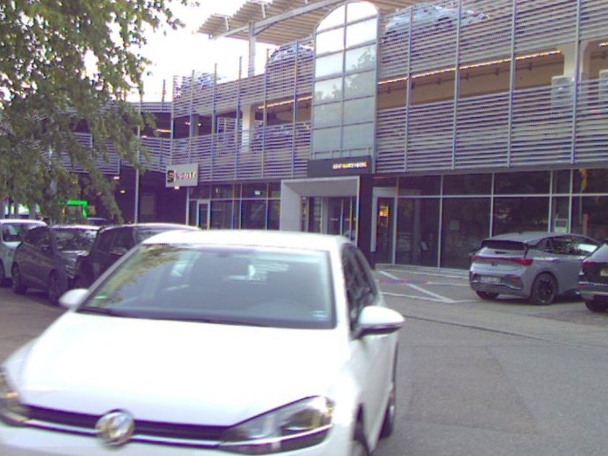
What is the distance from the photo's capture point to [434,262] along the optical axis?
98.8 feet

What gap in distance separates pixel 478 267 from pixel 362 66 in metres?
12.5

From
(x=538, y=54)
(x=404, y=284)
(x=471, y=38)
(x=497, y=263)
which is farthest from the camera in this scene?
(x=538, y=54)

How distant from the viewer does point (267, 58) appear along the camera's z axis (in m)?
36.5

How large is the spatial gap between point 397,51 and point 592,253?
14250 mm

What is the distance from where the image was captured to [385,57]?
102ft

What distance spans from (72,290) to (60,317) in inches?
27.9

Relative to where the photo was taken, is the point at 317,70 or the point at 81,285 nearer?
the point at 81,285

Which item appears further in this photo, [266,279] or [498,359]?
[498,359]

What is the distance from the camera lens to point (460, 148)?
28233 millimetres

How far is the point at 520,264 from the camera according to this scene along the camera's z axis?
20.0 meters

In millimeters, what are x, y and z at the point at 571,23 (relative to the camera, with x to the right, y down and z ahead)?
(7444, -5606, 26544)

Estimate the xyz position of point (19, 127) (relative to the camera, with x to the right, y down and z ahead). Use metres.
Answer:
(-6.43, -2.22, 18.96)

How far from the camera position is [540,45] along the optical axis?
27.6 m

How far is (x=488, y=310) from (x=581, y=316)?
5.37 feet

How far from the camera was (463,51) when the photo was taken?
98.5ft

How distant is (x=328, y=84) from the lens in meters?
33.1

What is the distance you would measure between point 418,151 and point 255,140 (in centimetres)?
981

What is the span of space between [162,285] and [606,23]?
22459mm

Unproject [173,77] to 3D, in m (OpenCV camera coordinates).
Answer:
(-6.57, -7.31, 43.25)

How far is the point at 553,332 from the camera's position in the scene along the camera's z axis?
13746mm

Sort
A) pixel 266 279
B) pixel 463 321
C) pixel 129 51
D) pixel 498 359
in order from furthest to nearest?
pixel 129 51 > pixel 463 321 > pixel 498 359 > pixel 266 279

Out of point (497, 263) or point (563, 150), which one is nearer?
point (497, 263)
